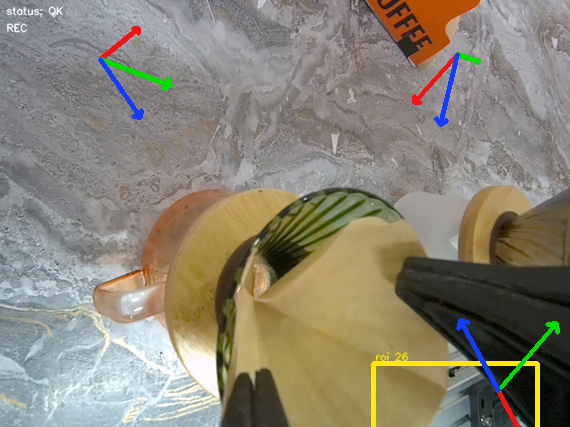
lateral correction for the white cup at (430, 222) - Right
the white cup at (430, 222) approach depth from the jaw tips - 7.4 inches
